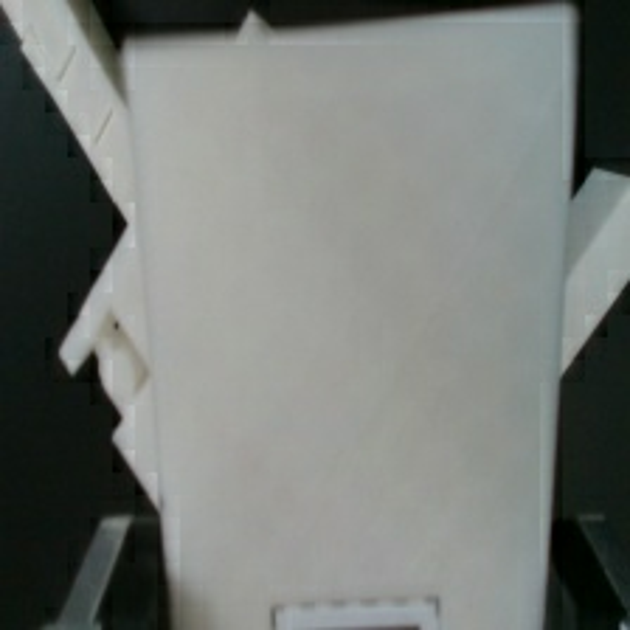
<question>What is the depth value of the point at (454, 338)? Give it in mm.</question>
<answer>~65 millimeters</answer>
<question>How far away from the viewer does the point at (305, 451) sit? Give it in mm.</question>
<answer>~67 millimeters</answer>
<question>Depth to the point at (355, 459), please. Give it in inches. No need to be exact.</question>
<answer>~3 inches</answer>
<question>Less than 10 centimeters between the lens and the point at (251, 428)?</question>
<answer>yes</answer>
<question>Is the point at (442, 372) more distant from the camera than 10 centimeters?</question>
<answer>no</answer>
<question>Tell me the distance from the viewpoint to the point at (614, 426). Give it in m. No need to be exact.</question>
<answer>~0.24 meters</answer>
